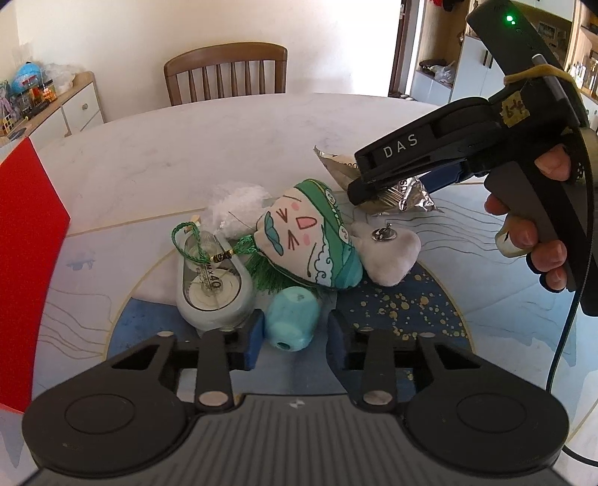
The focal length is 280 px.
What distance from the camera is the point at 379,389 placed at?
62 mm

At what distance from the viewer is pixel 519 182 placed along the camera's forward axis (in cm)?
11.4

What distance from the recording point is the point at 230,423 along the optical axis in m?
0.051

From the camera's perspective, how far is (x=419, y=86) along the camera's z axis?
2333 millimetres

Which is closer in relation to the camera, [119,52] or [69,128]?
[69,128]

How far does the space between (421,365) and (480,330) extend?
127 millimetres

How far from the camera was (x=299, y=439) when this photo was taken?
4.7cm

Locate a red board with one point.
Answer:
(26, 262)

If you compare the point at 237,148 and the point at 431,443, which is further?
the point at 237,148

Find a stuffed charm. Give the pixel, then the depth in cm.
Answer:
[310, 239], 16.2 cm

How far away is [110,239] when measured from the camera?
210 mm

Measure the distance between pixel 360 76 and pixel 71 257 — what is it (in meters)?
1.254

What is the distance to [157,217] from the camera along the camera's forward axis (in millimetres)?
229

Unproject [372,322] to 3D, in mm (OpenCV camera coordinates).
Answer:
(48, 47, 169)

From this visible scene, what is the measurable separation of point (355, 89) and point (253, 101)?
0.906 m

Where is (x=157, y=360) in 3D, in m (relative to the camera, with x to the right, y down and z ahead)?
(-0.042, 0.034, 0.073)

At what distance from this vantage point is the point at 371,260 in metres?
0.177

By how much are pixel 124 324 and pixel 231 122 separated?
0.983 feet

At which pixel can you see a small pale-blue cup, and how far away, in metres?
(293, 322), 0.133 metres

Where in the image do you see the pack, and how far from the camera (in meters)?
[407, 194], 0.213 meters

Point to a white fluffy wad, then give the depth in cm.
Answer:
(236,206), 20.6 cm

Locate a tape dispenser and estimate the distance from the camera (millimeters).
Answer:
(213, 284), 167 millimeters

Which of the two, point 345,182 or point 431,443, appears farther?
point 345,182
